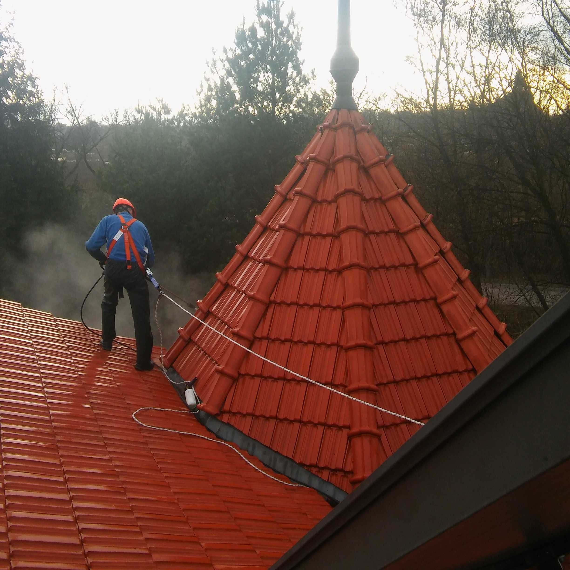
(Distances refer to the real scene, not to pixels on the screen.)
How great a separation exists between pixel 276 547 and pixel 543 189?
14674 millimetres

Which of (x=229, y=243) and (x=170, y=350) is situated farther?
(x=229, y=243)

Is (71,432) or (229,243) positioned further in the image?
(229,243)

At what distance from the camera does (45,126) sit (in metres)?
22.9

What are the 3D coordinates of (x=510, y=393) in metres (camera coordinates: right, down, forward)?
(0.50, 0.24, 1.24)

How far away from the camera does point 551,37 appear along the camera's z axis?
15.0 metres

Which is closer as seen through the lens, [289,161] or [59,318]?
[59,318]

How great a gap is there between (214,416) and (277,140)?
18.6 meters

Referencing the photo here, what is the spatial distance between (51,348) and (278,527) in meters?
3.44

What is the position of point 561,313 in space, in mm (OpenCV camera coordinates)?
(517, 54, 1054)

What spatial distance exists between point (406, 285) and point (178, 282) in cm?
1848

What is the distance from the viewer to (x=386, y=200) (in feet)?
17.3

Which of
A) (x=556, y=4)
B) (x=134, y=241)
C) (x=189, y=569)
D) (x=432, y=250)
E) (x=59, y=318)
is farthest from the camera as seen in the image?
(x=556, y=4)

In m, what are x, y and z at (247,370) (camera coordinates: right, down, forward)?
(-0.31, 0.71, 4.66)

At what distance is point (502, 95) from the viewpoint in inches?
668

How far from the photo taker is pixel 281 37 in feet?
74.8

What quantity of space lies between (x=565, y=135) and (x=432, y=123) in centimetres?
562

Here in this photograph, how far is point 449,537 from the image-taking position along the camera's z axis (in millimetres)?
1509

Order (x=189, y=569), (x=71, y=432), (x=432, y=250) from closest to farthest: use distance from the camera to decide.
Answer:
1. (x=189, y=569)
2. (x=71, y=432)
3. (x=432, y=250)

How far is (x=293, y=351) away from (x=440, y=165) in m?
16.2

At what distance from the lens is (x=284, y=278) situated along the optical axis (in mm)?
4941

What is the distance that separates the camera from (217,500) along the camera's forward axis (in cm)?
367

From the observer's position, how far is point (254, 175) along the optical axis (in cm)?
2181
